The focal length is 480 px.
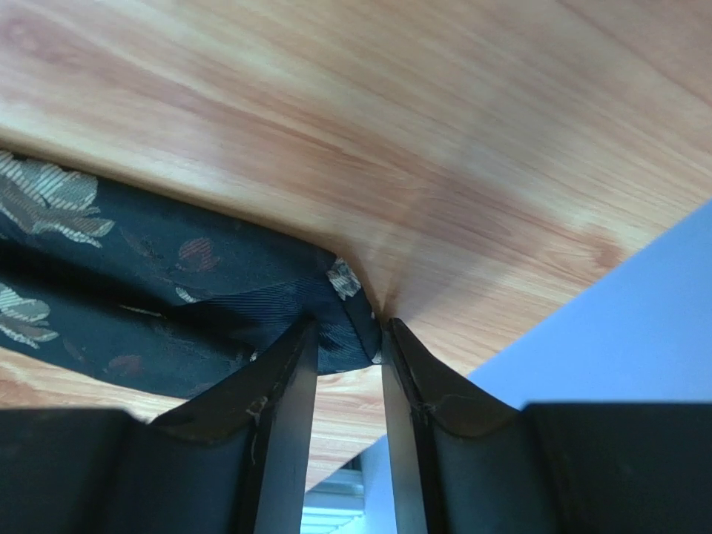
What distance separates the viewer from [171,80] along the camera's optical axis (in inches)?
3.39

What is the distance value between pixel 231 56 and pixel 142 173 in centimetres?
3.5

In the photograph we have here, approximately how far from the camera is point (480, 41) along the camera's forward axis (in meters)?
0.084

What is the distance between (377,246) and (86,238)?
7.1 cm

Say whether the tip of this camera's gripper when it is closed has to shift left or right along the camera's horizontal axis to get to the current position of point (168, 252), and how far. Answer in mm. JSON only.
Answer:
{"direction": "left", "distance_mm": 42}

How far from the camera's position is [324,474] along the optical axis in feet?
0.891

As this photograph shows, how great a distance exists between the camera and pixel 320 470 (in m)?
0.267

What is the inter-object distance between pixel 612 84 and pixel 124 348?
141 mm

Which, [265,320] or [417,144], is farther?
[265,320]

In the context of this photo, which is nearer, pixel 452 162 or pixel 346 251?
pixel 452 162

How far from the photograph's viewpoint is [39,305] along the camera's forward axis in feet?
0.409

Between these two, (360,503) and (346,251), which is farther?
(360,503)

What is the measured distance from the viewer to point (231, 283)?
0.124 m

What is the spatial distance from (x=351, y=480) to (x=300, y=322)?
254 millimetres

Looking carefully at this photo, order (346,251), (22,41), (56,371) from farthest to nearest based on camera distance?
(56,371)
(346,251)
(22,41)

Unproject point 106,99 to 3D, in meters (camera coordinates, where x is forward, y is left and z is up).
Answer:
(0.088, 0.047, 0.032)

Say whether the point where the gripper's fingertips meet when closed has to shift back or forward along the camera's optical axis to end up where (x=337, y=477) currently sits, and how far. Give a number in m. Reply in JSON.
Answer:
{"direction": "forward", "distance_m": 0.188}

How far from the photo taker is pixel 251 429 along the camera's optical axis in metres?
0.061

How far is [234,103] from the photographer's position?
9.1 centimetres

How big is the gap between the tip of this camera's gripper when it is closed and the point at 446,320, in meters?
0.033

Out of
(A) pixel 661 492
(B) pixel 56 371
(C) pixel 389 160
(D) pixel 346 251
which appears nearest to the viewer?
(A) pixel 661 492

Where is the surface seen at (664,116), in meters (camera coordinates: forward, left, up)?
(0.098, -0.063, 0.031)

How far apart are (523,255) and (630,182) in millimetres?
31

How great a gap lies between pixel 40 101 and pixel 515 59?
8.8 centimetres

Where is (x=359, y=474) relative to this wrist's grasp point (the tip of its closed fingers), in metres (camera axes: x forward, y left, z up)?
(0.194, -0.006, -0.133)

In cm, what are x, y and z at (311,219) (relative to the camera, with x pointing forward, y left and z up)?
(11.6, 1.1, 1.2)

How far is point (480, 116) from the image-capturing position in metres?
0.096
